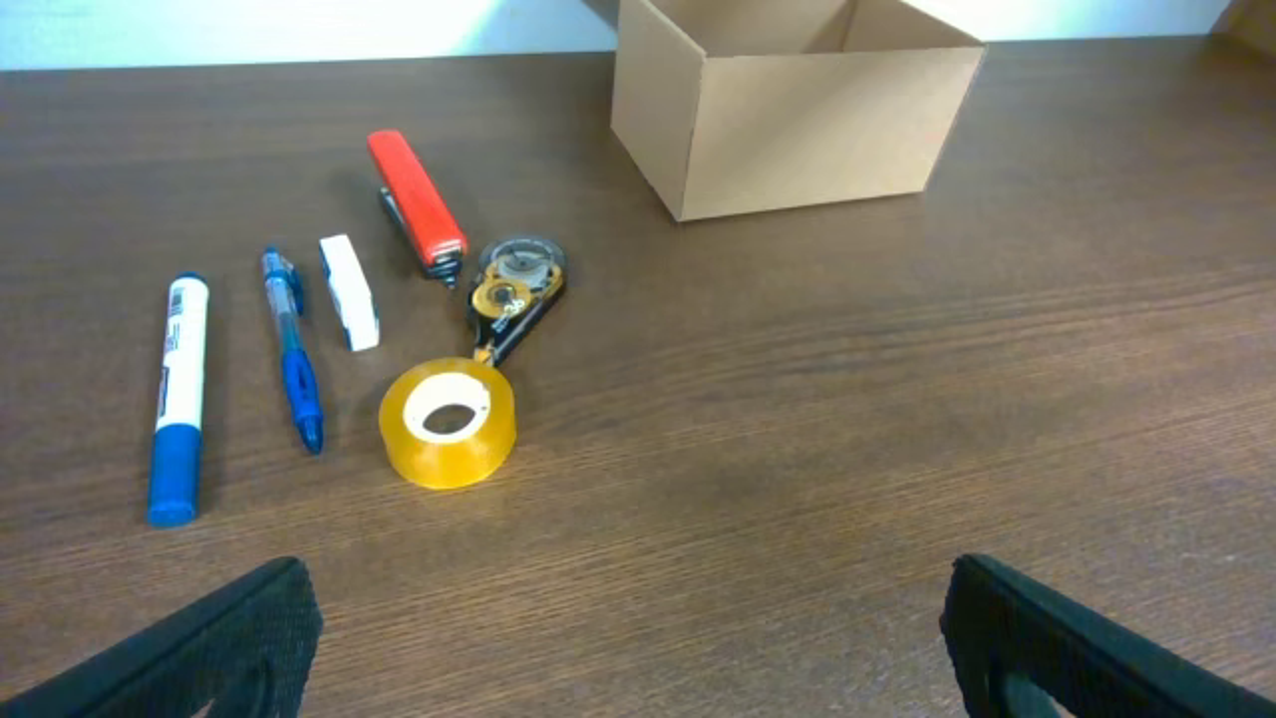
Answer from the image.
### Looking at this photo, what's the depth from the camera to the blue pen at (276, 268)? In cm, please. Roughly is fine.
33cm.

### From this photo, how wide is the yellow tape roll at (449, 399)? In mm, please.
51mm.

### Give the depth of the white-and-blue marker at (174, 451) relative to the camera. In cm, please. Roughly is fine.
24cm.

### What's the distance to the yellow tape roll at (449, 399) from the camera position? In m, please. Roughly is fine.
0.27m.

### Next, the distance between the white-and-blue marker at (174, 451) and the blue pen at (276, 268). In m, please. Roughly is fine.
0.12m.

